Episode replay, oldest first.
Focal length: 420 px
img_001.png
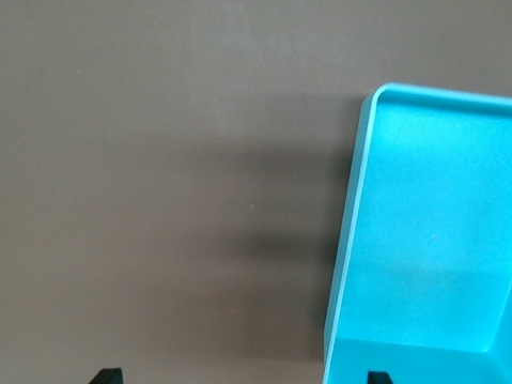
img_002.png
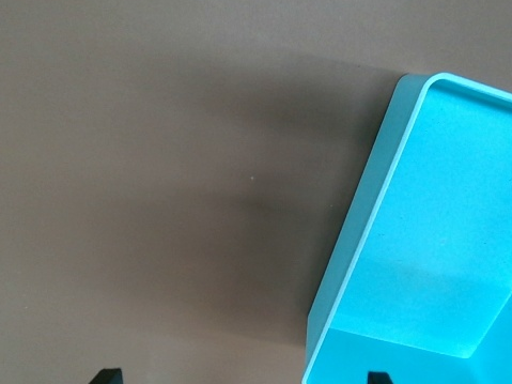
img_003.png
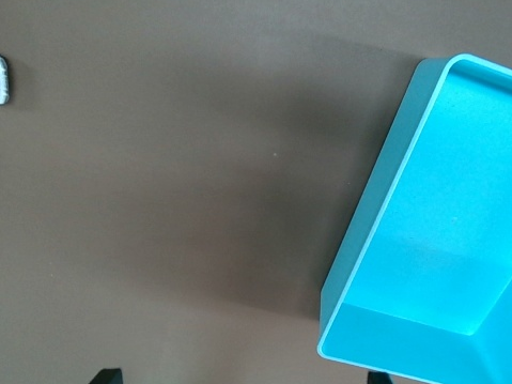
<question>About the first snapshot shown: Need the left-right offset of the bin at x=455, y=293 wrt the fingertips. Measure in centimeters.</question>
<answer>24 centimetres to the right</answer>
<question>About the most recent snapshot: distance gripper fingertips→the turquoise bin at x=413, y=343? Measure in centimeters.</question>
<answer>around 39 centimetres</answer>
